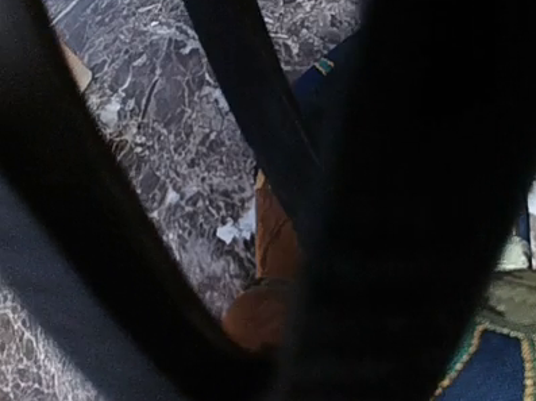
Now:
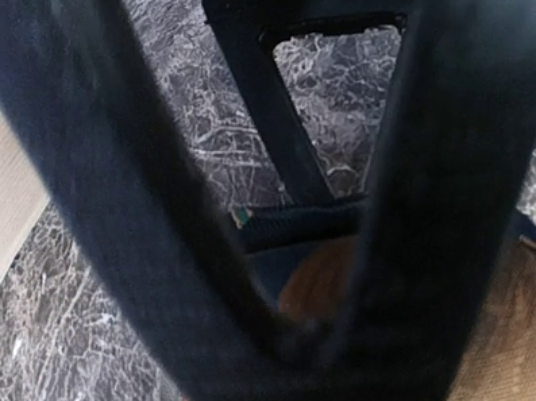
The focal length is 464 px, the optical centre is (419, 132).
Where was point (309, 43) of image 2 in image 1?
out of view
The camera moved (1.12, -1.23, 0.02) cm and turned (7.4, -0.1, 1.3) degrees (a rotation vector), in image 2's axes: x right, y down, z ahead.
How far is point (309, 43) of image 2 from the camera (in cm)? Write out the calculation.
Match in image 1: out of view, so can't triangulate
Depth by eye: about 18.5 cm
